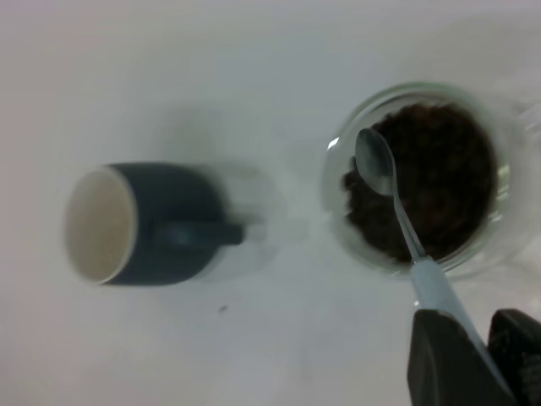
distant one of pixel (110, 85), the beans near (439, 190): Pixel (110, 85).
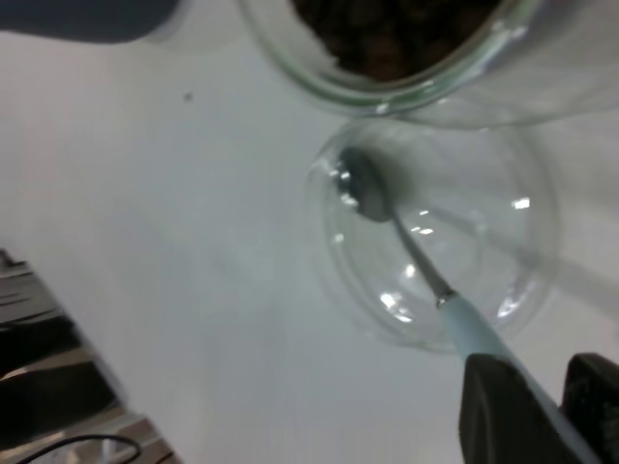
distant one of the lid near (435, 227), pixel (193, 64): Pixel (193, 64).
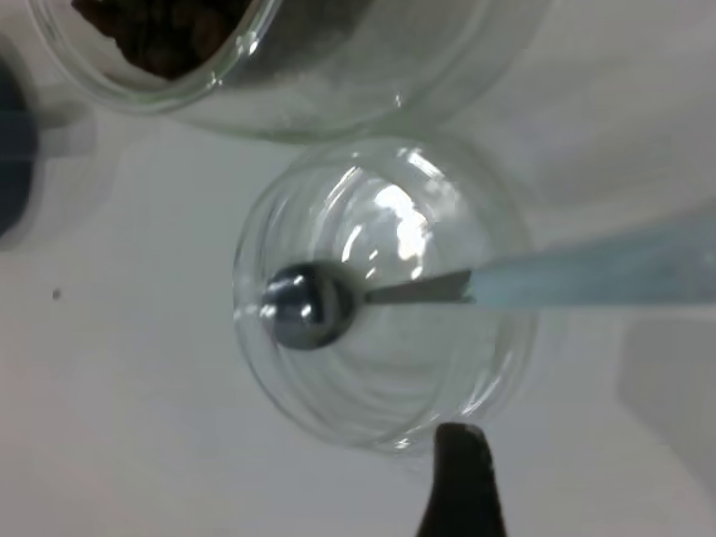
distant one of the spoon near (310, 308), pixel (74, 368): Pixel (74, 368).
